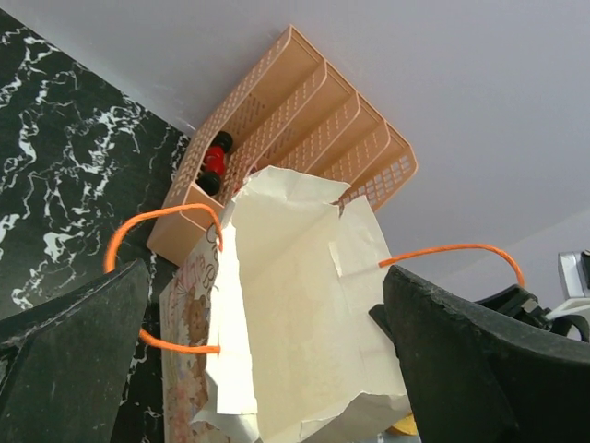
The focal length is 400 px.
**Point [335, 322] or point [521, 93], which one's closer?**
point [335, 322]

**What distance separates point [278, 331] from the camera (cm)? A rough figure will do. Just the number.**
40

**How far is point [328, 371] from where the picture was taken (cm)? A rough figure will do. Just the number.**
35

